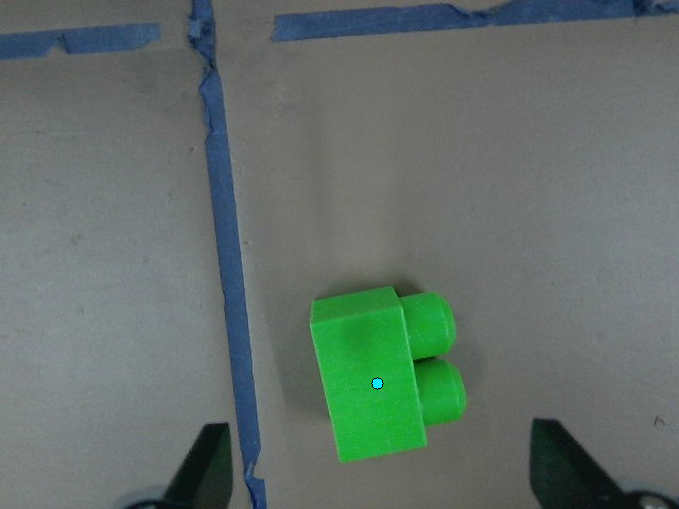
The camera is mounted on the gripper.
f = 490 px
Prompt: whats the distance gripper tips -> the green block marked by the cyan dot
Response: 3.8 cm

